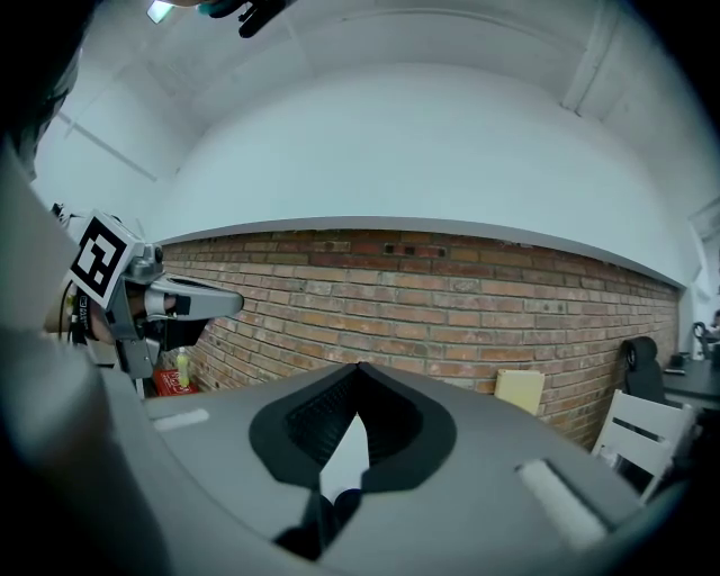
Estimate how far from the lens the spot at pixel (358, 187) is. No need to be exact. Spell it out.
Fifty-four centimetres.
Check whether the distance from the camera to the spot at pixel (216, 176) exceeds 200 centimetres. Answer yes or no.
No.
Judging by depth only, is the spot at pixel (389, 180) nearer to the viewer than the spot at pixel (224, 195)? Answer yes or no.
Yes.
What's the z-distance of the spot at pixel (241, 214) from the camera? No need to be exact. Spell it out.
Sixty-five centimetres.
